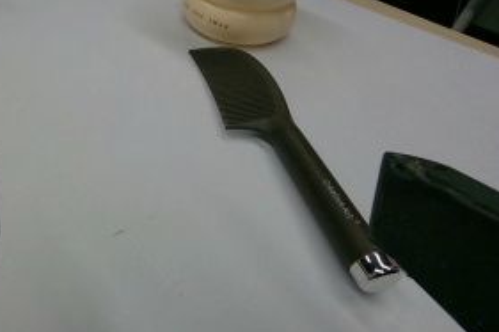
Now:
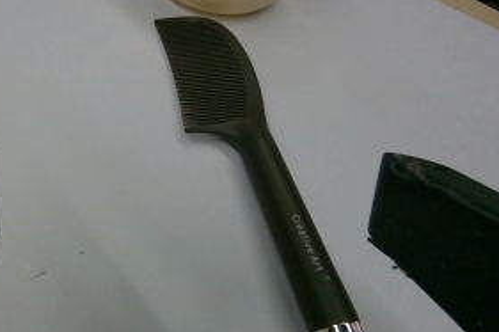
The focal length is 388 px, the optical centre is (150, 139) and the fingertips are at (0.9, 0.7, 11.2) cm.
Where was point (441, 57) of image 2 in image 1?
[437, 74]
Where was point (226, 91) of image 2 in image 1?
[255, 98]
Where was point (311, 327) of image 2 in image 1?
[348, 264]
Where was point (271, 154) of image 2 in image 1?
[299, 140]
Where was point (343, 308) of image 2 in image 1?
[372, 243]
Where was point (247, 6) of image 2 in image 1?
[266, 37]
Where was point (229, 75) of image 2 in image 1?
[256, 86]
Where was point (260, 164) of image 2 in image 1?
[290, 147]
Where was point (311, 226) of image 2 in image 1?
[339, 187]
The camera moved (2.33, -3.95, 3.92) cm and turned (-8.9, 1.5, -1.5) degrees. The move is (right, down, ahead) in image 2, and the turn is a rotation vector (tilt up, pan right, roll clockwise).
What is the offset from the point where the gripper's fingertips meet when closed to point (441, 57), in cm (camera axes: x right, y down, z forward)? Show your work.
Match in image 1: (437, 74)
Lens distortion: small
With the camera's turn undone = (437, 74) rotated by (8.9, -1.5, 1.5) degrees = (434, 19)
Shift in y = 19 - 57 = -38 px
Pixels from centre = 19 - 139 = -120 px
Depth = (focal length * move down - pixels from centre * move ahead) / shift = (388 * (-3.95) - (-120) * 3.92) / (-38) = (-1532.6 - (-470.4)) / (-38) = -1062.2 / (-38) = 28.0 cm
Right of the camera: about 21.3 cm
Down from the camera: about -6.0 cm
Offset = (right, down, depth) - fingertips = (21.3, -6.0, 28.0) - (0.9, 0.7, 11.2) = (20.4, -6.7, 16.8) cm
If I closed now, would that point be between the fingertips? no
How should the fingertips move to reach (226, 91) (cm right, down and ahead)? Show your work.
Match in image 1: (255, 98)
Lens distortion: small
With the camera's turn undone = (255, 98) rotated by (8.9, -1.5, 1.5) degrees = (249, 39)
Shift in y = 39 - 91 = -52 px
Pixels from centre = 39 - 139 = -100 px
Depth = (focal length * move down - pixels from centre * move ahead) / shift = (388 * (-3.95) - (-100) * 3.92) / (-52) = (-1532.6 - (-392)) / (-52) = -1140.6 / (-52) = 21.9 cm
Right of the camera = (x - centre x) * depth / focal length = (226 - 150) * 21.9 / 388 = 4.3 cm
Down from the camera = (y - centre y) * depth / focal length = (91 - 139) * 21.9 / 388 = -2.7 cm
Offset = (right, down, depth) - fingertips = (4.3, -2.7, 21.9) - (0.9, 0.7, 11.2) = (3.4, -3.4, 10.7) cm
If I closed now, would that point be between the fingertips? no
